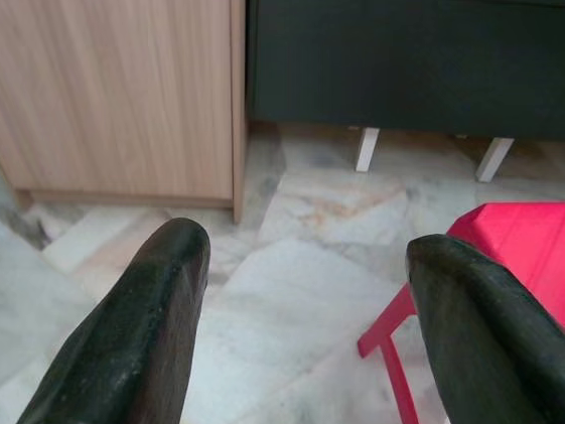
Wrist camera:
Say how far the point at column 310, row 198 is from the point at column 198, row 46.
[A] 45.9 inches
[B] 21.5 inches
[B]
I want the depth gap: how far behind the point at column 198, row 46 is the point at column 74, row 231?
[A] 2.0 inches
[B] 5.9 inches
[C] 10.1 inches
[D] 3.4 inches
[C]
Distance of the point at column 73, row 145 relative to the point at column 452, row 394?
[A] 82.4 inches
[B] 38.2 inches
[B]
